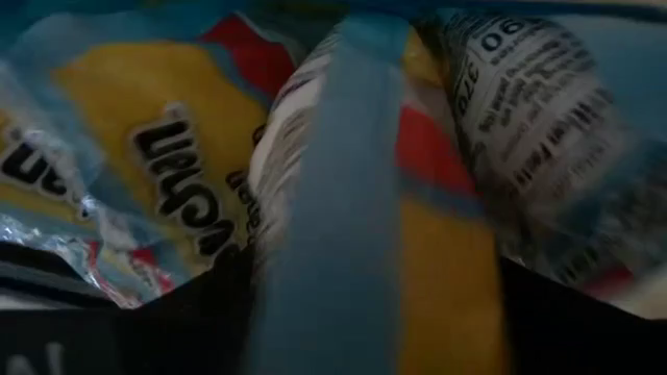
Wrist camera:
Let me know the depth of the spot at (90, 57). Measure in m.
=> Estimated at 0.112 metres.
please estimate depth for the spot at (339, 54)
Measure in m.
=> 0.095 metres or so.
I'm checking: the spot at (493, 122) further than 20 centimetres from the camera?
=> No.
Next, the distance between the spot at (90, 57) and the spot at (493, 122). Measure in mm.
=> The distance is about 131 millimetres.
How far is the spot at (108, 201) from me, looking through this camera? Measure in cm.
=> Looks like 11.8 centimetres.
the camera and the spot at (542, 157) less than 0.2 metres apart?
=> Yes.
